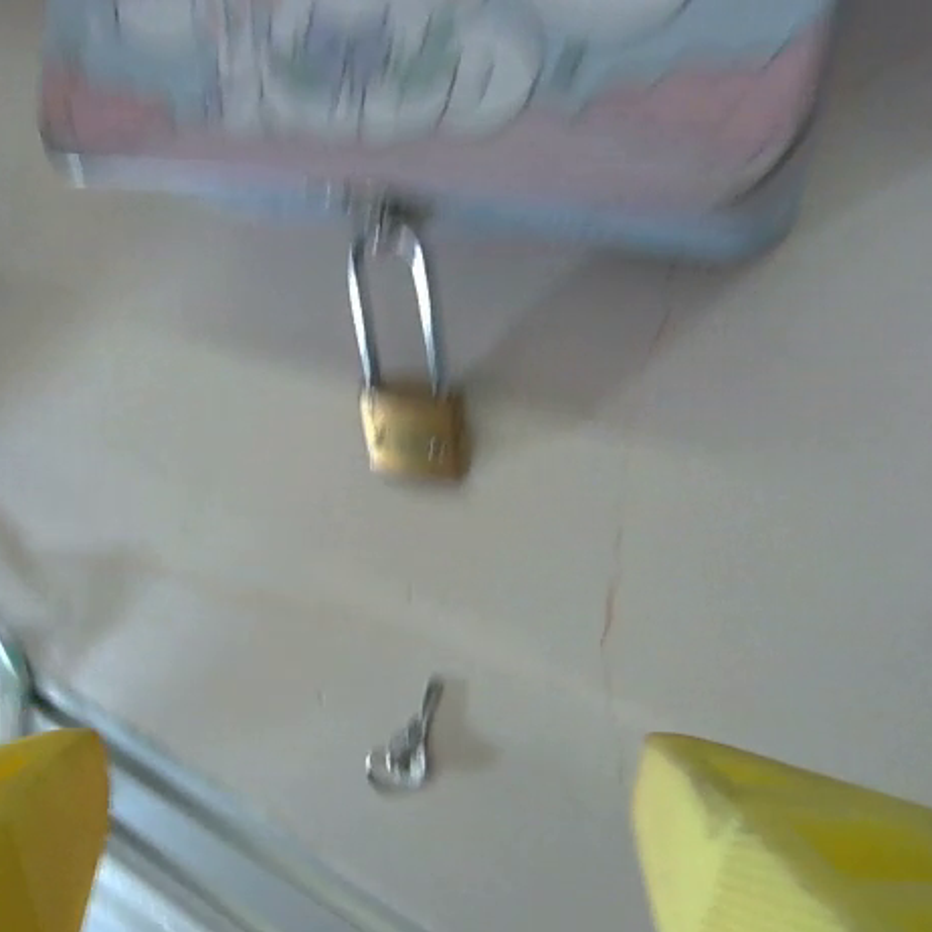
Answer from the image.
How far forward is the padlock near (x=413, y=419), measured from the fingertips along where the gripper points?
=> 0.137 metres more.
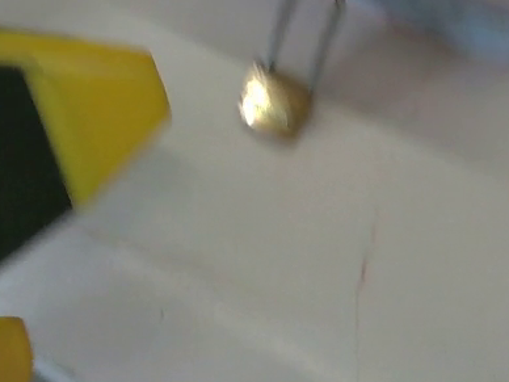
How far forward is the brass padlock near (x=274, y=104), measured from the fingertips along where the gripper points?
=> 0.142 metres more.
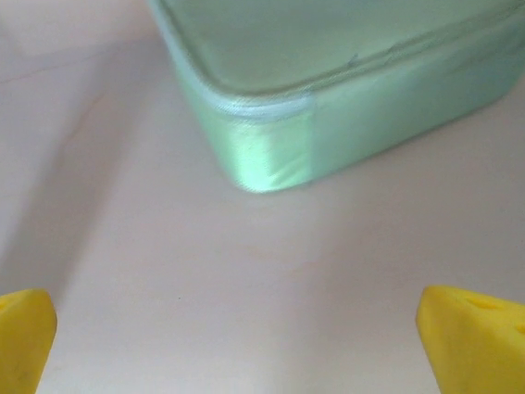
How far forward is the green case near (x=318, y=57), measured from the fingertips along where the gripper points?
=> 0.142 metres more.
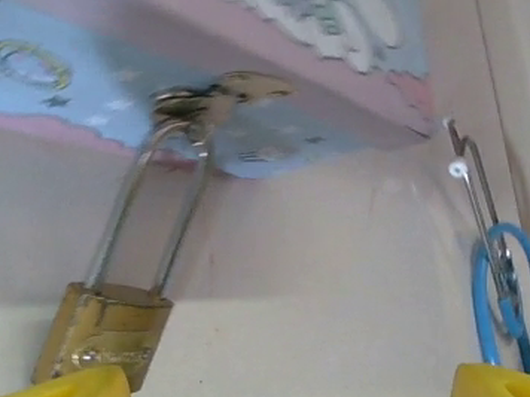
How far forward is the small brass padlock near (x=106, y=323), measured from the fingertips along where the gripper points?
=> 0.042 metres more.
